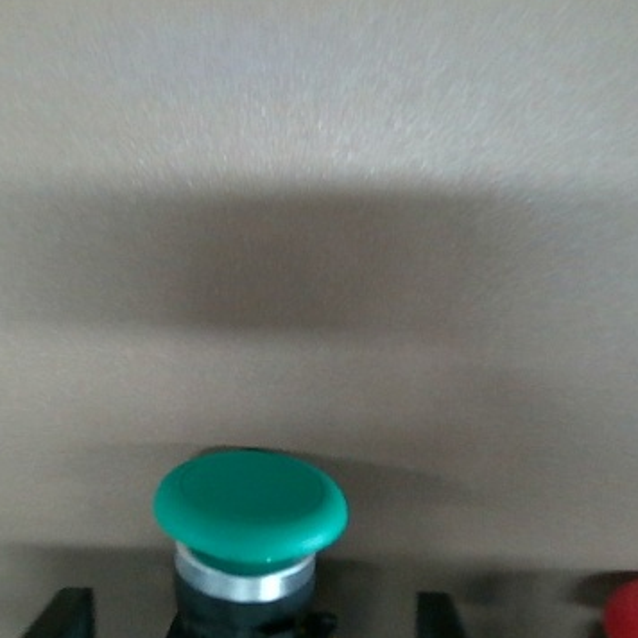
offset from gripper axis to the button near (250, 509) (cm; positive means right and down): [+0.0, -3.6]
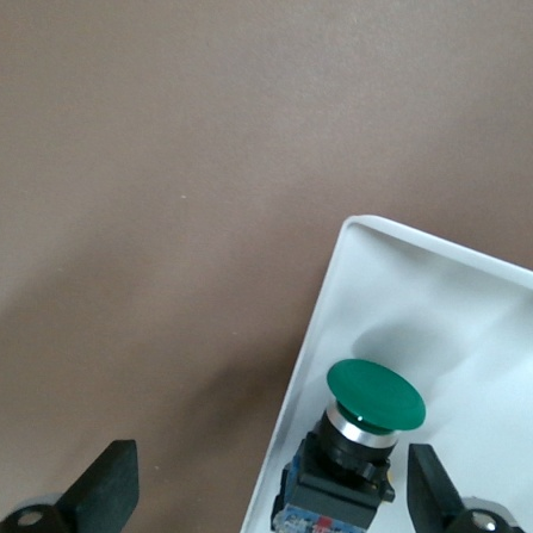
offset from gripper axis to the button near (370, 411) (cm; count right and down as positive): [+3.3, -1.7]
